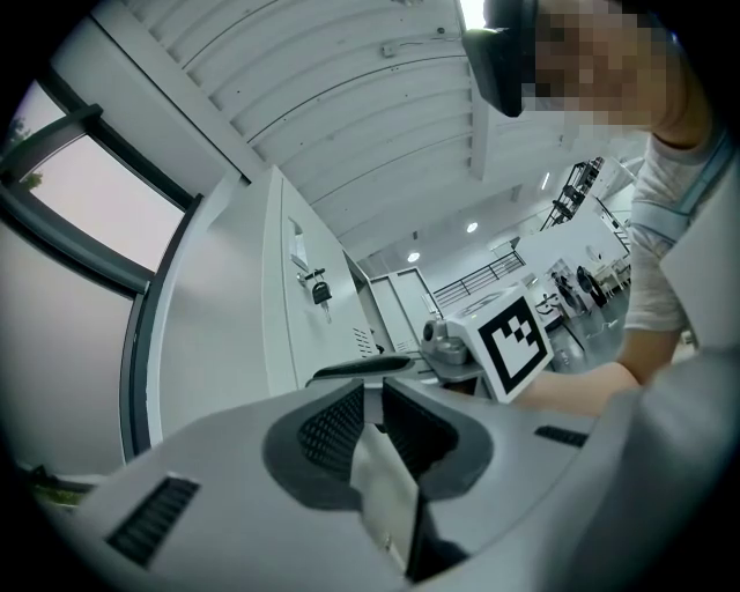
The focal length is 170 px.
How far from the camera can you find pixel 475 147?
1.244m

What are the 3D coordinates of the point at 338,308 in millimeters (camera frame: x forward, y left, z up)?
(301, 58, -18)

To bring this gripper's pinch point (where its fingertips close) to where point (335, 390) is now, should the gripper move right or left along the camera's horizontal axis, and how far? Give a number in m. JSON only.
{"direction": "left", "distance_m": 0.028}

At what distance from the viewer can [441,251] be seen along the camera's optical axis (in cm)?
625.2

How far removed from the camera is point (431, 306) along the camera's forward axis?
731 mm

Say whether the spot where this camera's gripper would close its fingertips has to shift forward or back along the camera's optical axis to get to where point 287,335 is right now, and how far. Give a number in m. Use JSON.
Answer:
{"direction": "forward", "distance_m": 0.045}

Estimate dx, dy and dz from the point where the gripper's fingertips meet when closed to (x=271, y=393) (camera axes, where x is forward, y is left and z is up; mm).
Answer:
(11, 90, -25)

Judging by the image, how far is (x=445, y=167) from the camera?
1.450 meters

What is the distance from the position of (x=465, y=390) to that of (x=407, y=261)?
253.89 inches

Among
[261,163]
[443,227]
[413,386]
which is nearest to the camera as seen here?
[413,386]

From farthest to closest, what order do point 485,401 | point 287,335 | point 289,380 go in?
point 287,335 → point 289,380 → point 485,401

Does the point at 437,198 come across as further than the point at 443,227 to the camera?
No

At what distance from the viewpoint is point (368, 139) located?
107.7cm

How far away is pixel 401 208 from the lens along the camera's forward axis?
5.748 ft

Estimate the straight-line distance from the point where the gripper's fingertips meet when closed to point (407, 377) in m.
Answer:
0.023

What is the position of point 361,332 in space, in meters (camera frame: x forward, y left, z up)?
(0.352, 0.021, -0.070)

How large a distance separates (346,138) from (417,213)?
1.018 meters

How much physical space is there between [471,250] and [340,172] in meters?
6.734

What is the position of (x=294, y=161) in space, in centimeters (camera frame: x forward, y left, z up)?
(105.2, 58.1, 102.9)

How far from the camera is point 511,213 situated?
5205 millimetres

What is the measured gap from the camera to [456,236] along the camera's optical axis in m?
5.738

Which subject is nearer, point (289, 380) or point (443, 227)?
point (289, 380)

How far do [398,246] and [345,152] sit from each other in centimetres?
448.1

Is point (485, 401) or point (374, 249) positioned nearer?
point (485, 401)

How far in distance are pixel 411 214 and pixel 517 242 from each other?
263.81 inches

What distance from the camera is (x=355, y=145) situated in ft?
3.586

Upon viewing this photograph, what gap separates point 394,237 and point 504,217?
21.250ft
